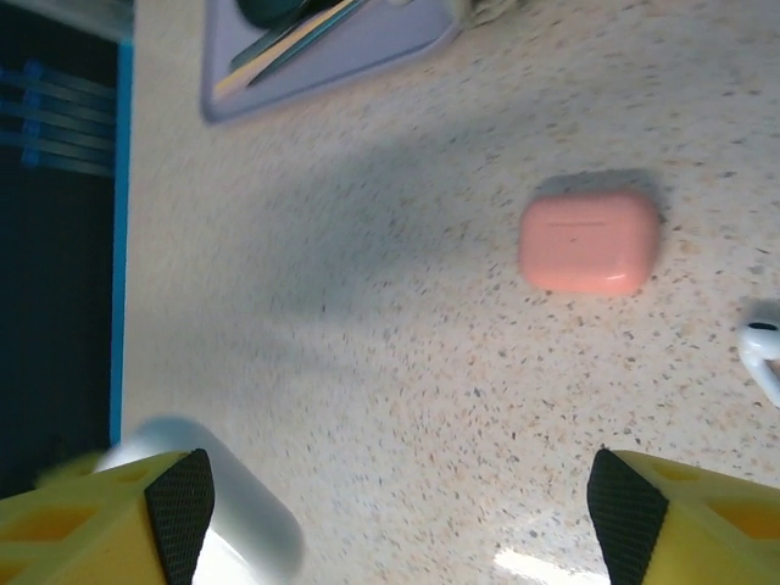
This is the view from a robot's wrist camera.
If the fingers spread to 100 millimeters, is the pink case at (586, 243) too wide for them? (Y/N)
N
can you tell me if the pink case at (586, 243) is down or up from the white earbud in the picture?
up
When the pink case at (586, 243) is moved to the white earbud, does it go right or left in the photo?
right
